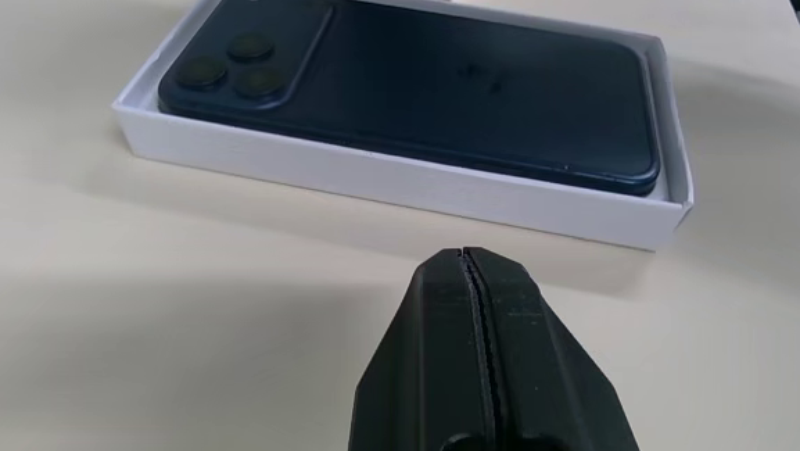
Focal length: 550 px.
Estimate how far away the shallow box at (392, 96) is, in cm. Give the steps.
Physical span ≈ 17.1 cm
Endpoints: (154, 53), (684, 149)
Span in the image = sqrt((684 - 154)^2 + (149 - 53)^2) = 539 px
Depth = focal length * physical span / span in the image = 550 * 17.1 / 539 = 17.4 cm
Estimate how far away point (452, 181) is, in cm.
16.0
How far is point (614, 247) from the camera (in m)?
0.172
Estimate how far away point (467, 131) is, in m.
0.165
